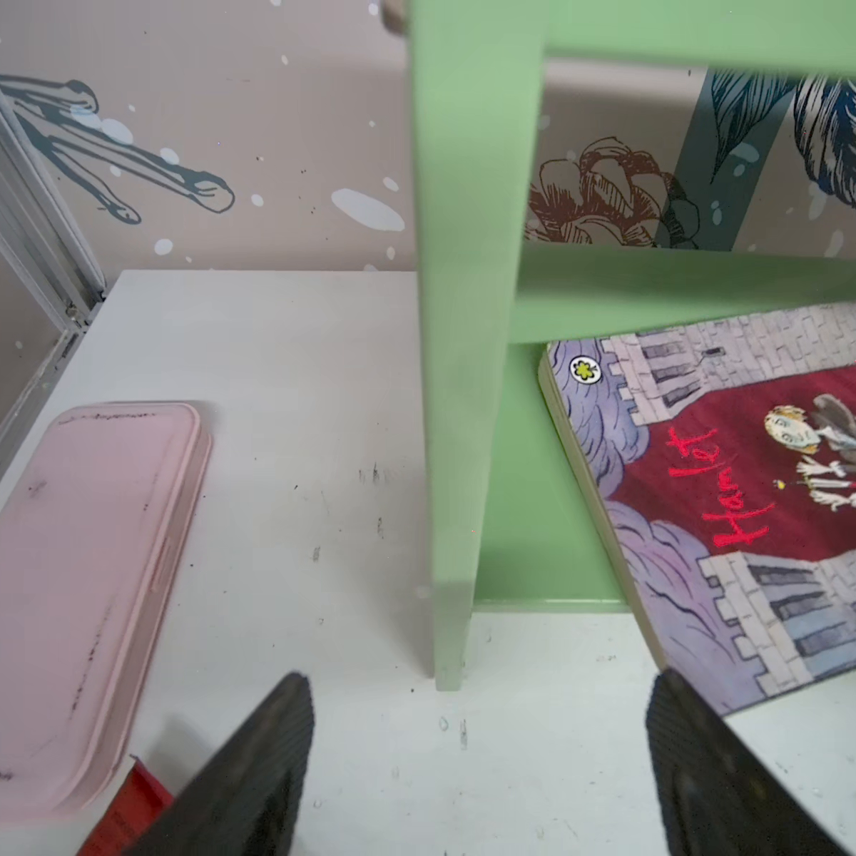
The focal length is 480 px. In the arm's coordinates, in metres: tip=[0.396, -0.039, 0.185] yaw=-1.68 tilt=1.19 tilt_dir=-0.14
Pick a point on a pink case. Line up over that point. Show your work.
Pink case: pixel (3, 735)
Going straight down, the gripper lands at: (450, 795)
Gap right in the image ≈ -0.189 m
Gap up in the image ≈ 0.016 m
Image right, in the arm's axes = (cos(yaw), sin(yaw)) = (cos(-1.68), sin(-1.68)) = (-0.109, -0.994)
Image up, in the arm's axes = (-sin(yaw), cos(yaw)) = (0.994, -0.109)
Move = gap right * image right + gap up * image up = -0.189 * (-0.109, -0.994) + 0.016 * (0.994, -0.109) = (0.037, 0.186) m
Target = tip + move = (0.396, -0.039) + (0.037, 0.186) = (0.433, 0.147) m
Length of the move = sqrt(0.037^2 + 0.186^2) = 0.190 m
Lined up already (within 0.02 m)? 0.190 >= 0.02, so no
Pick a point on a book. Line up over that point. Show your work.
Book: pixel (830, 506)
Going straight down, the gripper lands at: (450, 795)
Gap right in the image ≈ 0.132 m
Gap up in the image ≈ 0.068 m
Image right, in the arm's axes = (cos(yaw), sin(yaw)) = (cos(-1.68), sin(-1.68)) = (-0.109, -0.994)
Image up, in the arm's axes = (-sin(yaw), cos(yaw)) = (0.994, -0.109)
Move = gap right * image right + gap up * image up = 0.132 * (-0.109, -0.994) + 0.068 * (0.994, -0.109) = (0.053, -0.139) m
Target = tip + move = (0.396, -0.039) + (0.053, -0.139) = (0.449, -0.178) m
Length of the move = sqrt(0.053^2 + (-0.139)^2) = 0.149 m
Lined up already (within 0.02 m)? 0.149 >= 0.02, so no
